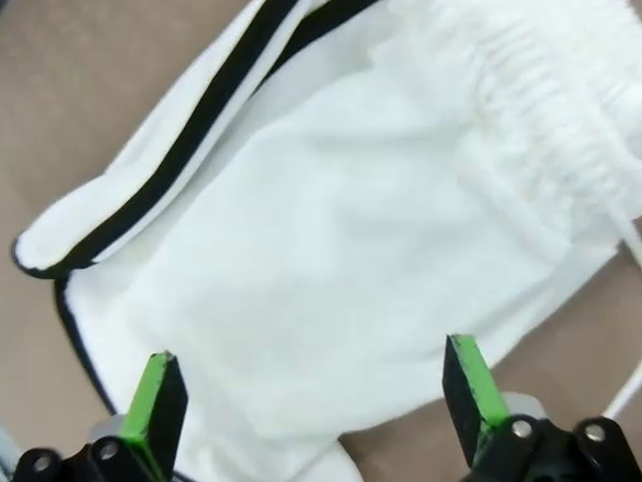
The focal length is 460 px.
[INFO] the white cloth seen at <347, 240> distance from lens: 0.16 metres
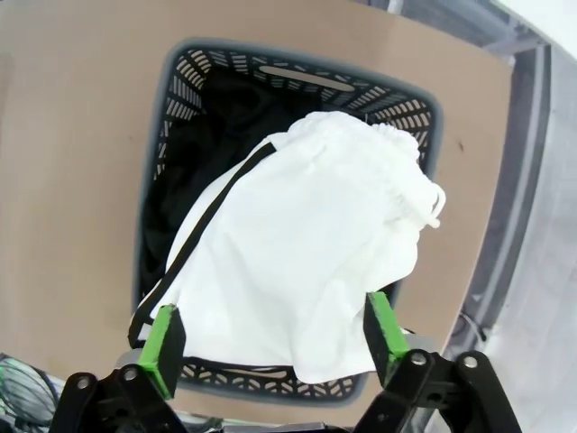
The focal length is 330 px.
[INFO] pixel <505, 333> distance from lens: 1.29 metres
